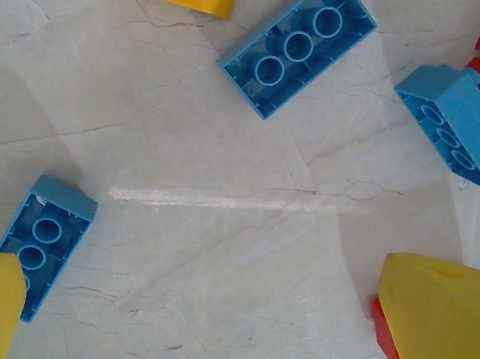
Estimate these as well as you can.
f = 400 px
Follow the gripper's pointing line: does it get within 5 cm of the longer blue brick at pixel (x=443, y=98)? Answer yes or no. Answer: no
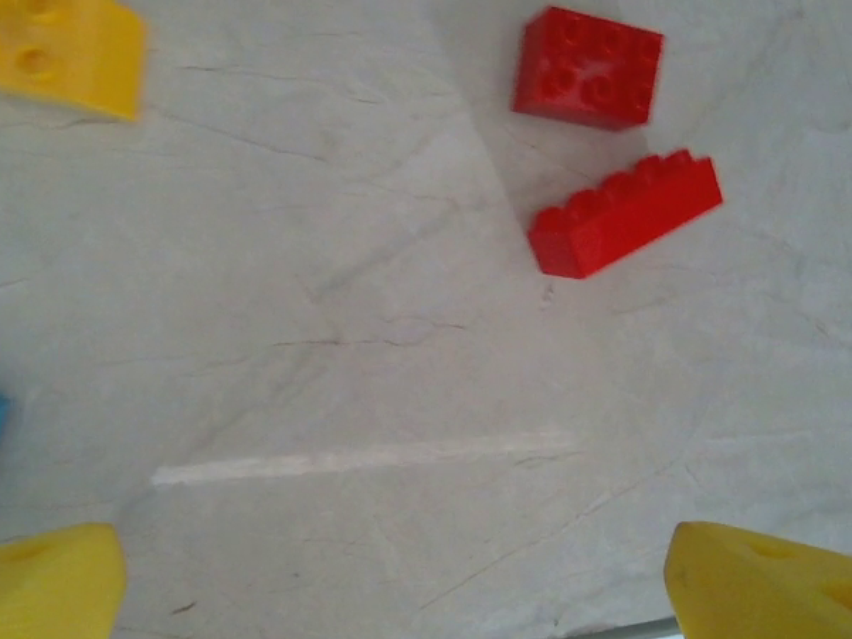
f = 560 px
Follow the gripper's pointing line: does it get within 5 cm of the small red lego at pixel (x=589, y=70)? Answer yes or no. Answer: no
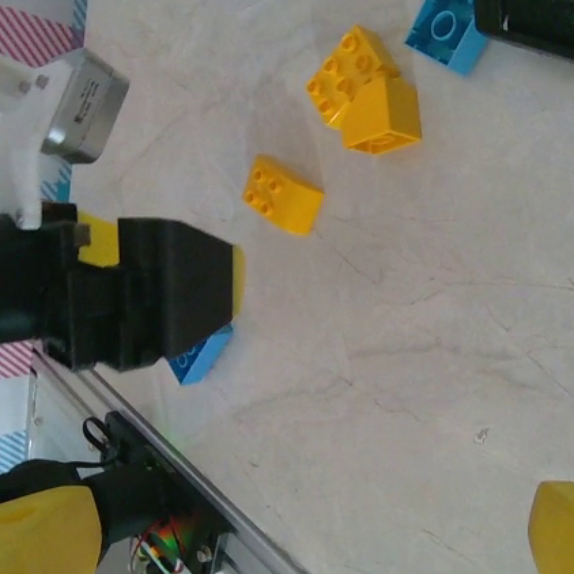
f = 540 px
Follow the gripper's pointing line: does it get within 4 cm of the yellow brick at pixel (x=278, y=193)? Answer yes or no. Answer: yes
